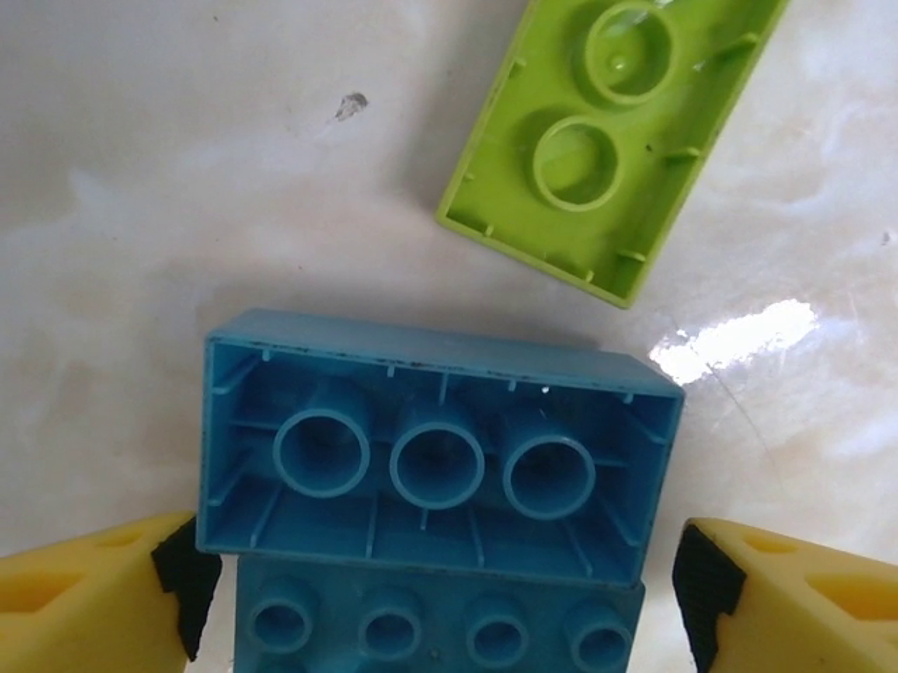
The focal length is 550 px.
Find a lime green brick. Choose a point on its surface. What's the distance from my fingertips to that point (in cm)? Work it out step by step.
Where the fingertips would meet: pixel (444, 542), depth ≈ 9.4 cm
Lime green brick: pixel (611, 140), depth ≈ 7.9 cm
Forward = object depth - fingertip depth = 7.9 - 9.4 = -1.5 cm
Right of the fingertips ≈ 2.4 cm
Down from the fingertips ≈ -6.3 cm
Distance = √(forward² + right² + down²) = √((-1.5)² + 2.4² + (-6.3)²) = 6.9 cm
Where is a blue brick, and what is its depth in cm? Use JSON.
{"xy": [435, 449], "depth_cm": 8.5}
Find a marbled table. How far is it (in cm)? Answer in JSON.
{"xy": [141, 168], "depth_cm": 8.7}
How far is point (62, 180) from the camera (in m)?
0.087
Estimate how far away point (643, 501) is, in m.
0.079
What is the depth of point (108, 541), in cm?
7.8
